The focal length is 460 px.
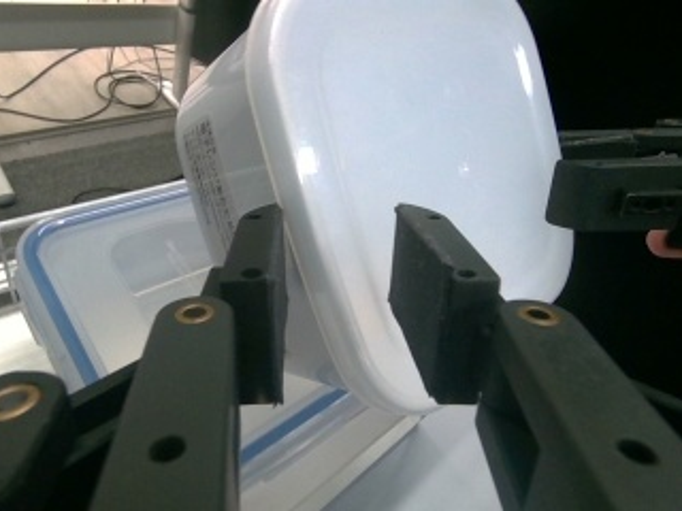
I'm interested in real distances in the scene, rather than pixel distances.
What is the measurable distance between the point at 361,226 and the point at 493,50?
10.2 cm

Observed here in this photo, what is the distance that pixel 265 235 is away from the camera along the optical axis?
97 millimetres

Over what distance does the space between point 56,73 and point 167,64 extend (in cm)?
45.7

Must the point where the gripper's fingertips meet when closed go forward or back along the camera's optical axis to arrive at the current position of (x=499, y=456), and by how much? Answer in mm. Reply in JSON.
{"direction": "back", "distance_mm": 34}

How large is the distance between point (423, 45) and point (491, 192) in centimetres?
6.2

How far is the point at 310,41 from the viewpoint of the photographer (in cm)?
14.0

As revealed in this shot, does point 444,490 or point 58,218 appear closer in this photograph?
point 58,218

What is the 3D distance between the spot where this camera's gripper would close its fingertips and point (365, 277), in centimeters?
2.8

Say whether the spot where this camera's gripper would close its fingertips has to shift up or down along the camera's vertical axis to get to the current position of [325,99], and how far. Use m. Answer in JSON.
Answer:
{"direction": "up", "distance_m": 0.050}

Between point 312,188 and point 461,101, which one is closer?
point 312,188

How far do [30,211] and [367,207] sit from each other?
4.740ft

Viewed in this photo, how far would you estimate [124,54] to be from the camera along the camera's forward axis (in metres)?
1.959

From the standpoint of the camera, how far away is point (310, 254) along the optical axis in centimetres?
12.9

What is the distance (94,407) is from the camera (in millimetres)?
69

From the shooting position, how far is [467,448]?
48.1cm

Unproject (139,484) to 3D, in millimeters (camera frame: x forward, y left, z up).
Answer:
(45, 20, -23)

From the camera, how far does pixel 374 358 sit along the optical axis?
0.136 meters

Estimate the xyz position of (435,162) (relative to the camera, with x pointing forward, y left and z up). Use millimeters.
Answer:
(172, -34, 34)

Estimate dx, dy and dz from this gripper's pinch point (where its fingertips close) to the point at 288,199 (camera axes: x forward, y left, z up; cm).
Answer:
(1.3, 1.6, 1.7)

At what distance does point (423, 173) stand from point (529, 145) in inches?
2.19

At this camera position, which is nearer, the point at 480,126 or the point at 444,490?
the point at 480,126

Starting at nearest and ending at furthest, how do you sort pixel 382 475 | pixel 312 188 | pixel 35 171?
1. pixel 312 188
2. pixel 382 475
3. pixel 35 171

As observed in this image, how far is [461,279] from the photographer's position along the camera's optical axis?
0.266 ft

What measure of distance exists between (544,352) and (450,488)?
0.435 m

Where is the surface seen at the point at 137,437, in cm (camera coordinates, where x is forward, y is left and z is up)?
(5.1, 2.3, -2.1)

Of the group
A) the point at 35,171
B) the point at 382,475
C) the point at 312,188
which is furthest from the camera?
the point at 35,171

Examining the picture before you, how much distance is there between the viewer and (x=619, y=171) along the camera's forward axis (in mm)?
167
